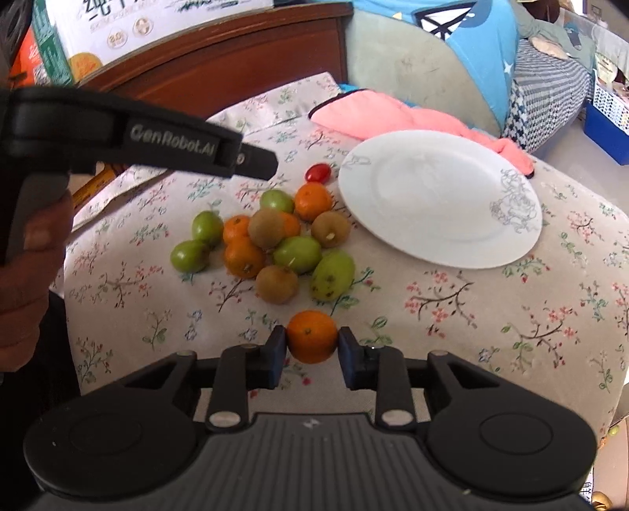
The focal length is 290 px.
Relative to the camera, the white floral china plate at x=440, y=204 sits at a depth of 9.6 in.
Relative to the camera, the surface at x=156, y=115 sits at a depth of 2.5 in.
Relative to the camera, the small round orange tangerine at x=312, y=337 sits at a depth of 5.1 in.
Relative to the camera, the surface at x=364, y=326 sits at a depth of 7.4 in.
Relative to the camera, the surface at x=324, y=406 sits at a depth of 6.3 in.
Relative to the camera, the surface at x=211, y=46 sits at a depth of 12.1 in.
